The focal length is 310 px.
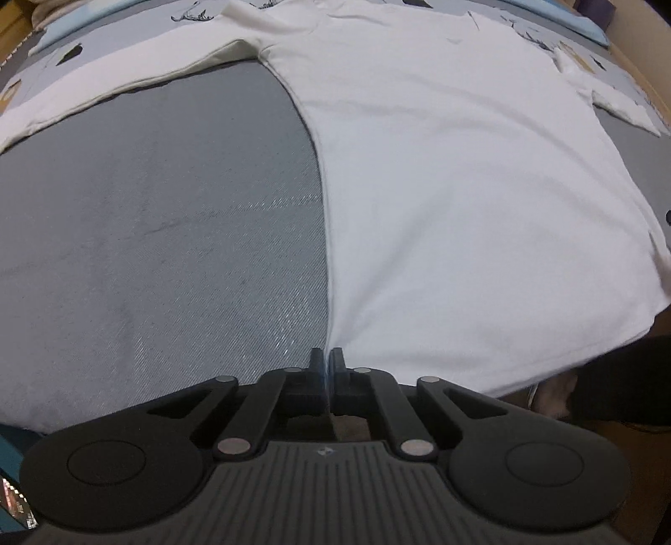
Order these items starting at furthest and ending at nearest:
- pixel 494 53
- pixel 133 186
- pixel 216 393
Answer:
pixel 494 53, pixel 133 186, pixel 216 393

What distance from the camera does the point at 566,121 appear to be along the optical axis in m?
0.283

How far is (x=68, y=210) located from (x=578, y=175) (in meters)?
0.514

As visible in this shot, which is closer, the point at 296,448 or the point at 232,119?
the point at 296,448

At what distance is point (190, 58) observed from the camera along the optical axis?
268mm

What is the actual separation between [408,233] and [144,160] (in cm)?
22.3

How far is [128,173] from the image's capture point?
0.696 feet

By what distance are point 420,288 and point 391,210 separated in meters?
0.059

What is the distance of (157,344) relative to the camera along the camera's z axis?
0.174 meters

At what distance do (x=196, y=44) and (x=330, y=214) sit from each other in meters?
0.307

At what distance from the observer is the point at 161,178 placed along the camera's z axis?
212 mm

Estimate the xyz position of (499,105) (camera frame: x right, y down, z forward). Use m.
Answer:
(0.191, -0.194, 0.269)

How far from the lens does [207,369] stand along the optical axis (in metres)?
0.172

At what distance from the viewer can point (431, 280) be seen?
7.79 inches

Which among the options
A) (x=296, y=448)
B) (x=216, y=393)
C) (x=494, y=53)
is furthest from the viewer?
(x=494, y=53)

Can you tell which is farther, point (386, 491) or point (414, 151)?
point (414, 151)

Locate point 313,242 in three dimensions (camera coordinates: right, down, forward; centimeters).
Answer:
(-1.0, -2.4, 20.2)

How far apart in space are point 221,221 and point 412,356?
154mm

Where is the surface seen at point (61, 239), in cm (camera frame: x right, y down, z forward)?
(-22.6, -3.4, 19.0)

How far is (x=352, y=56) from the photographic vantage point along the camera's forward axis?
0.912ft

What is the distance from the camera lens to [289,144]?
22.9 centimetres

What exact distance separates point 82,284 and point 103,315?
35 millimetres

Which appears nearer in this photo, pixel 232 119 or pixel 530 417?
pixel 530 417
